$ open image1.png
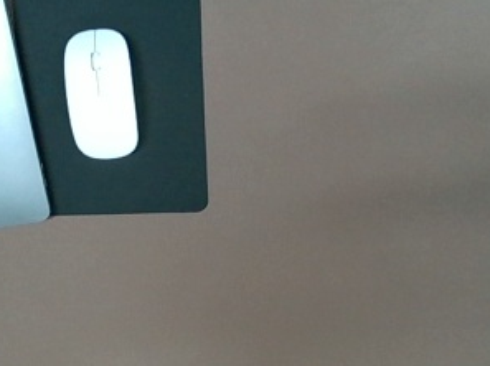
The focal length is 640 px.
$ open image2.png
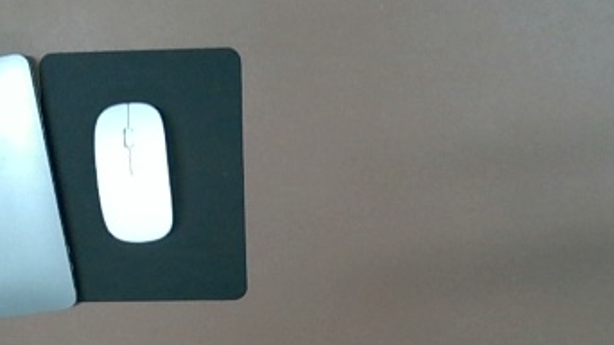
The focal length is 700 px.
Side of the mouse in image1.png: left.
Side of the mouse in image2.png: left.
